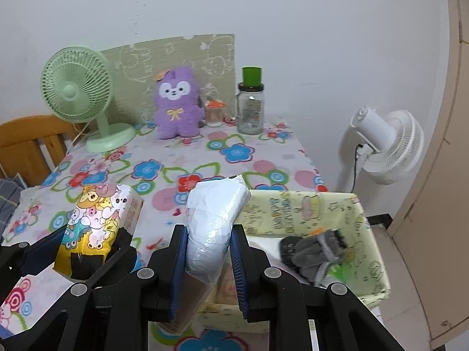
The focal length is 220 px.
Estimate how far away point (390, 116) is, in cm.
55.6
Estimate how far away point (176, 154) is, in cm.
54.2
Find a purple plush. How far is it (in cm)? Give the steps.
Location: (178, 111)
Edges: (154, 103), (198, 100)
Apparent size = √((198 − 154)² + (103 − 100)²) = 44 px
Actual size ≈ 12.6 cm
Distance from the camera = focal length × actual size / apparent size = 220 × 12.6 / 44 = 63.0 cm
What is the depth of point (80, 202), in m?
0.139
